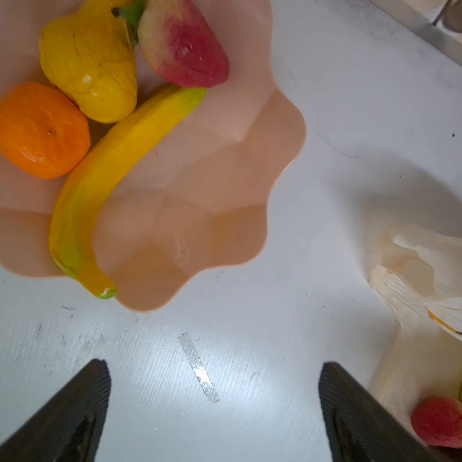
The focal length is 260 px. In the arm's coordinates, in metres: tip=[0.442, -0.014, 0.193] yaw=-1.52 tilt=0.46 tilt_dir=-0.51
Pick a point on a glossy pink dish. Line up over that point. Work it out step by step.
Glossy pink dish: at (184, 215)
Going straight down, the gripper lands at: (178, 282)
Error right in the picture ~ 0.012 m
Error up in the picture ~ 0.049 m
Picture right, in the arm's axes = (cos(yaw), sin(yaw)) = (cos(-1.52), sin(-1.52)) = (0.051, -0.999)
Picture up, in the arm's axes = (-sin(yaw), cos(yaw)) = (0.999, 0.051)
Move = error right * picture right + error up * picture up = 0.012 * (0.051, -0.999) + 0.049 * (0.999, 0.051) = (0.050, -0.009) m
New position = tip + move = (0.442, -0.014) + (0.050, -0.009) = (0.492, -0.023) m
Distance to move = sqrt(0.050**2 + (-0.009)**2) = 0.051 m
Lined up before moving (within 0.02 m)? 0.051 >= 0.02, so no
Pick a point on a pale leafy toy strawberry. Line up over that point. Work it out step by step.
Pale leafy toy strawberry: at (184, 53)
Going straight down, the gripper lands at: (178, 282)
Error right in the picture ~ 0.006 m
Error up in the picture ~ 0.160 m
Picture right, in the arm's axes = (cos(yaw), sin(yaw)) = (cos(-1.52), sin(-1.52)) = (0.051, -0.999)
Picture up, in the arm's axes = (-sin(yaw), cos(yaw)) = (0.999, 0.051)
Move = error right * picture right + error up * picture up = 0.006 * (0.051, -0.999) + 0.160 * (0.999, 0.051) = (0.160, 0.002) m
New position = tip + move = (0.442, -0.014) + (0.160, 0.002) = (0.602, -0.012) m
Distance to move = sqrt(0.160**2 + 0.002**2) = 0.160 m
Lined up before moving (within 0.02 m)? 0.160 >= 0.02, so no
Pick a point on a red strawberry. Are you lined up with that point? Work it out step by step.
Red strawberry: at (443, 424)
Going straight down, the gripper lands at: (178, 282)
Error right in the picture ~ 0.338 m
Error up in the picture ~ -0.205 m
Picture right, in the arm's axes = (cos(yaw), sin(yaw)) = (cos(-1.52), sin(-1.52)) = (0.051, -0.999)
Picture up, in the arm's axes = (-sin(yaw), cos(yaw)) = (0.999, 0.051)
Move = error right * picture right + error up * picture up = 0.338 * (0.051, -0.999) + (-0.205) * (0.999, 0.051) = (-0.188, -0.348) m
New position = tip + move = (0.442, -0.014) + (-0.188, -0.348) = (0.254, -0.362) m
Distance to move = sqrt((-0.188)**2 + (-0.348)**2) = 0.396 m
Lined up (within 0.02 m)? 0.396 >= 0.02, so no
